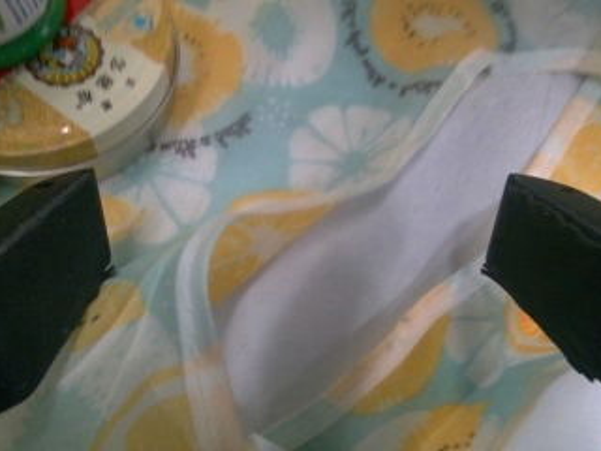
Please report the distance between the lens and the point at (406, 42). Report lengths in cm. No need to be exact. Its depth is about 15cm.
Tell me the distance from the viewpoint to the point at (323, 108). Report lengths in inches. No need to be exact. It's 5in away.
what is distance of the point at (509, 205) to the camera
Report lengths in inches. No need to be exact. Looks like 3in.
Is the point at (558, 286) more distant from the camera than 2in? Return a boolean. true
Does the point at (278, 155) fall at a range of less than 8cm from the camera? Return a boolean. false
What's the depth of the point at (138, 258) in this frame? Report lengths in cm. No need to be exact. Estimated at 11cm.
